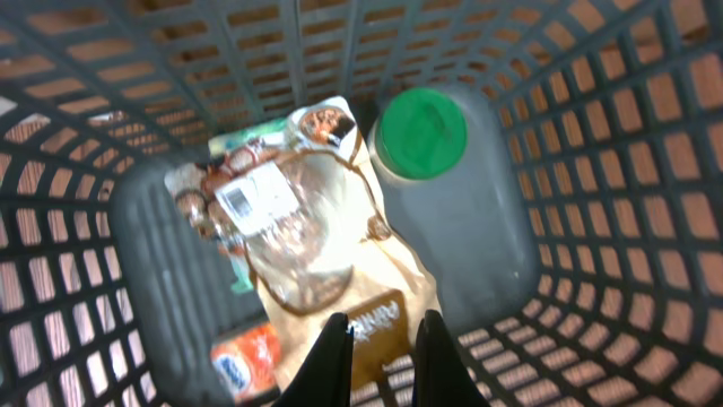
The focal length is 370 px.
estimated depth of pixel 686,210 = 21cm.
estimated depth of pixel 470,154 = 36cm.
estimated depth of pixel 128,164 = 30cm.
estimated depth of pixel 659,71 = 20cm.
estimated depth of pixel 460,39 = 26cm.
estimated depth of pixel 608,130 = 24cm.
